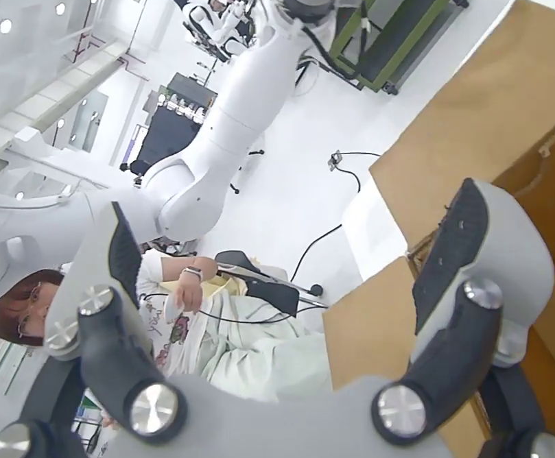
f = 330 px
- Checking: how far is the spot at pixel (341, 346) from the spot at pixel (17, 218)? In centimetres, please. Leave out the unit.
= 39.6
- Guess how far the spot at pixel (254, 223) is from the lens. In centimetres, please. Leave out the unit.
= 275.4
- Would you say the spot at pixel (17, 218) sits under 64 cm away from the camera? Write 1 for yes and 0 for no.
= 1
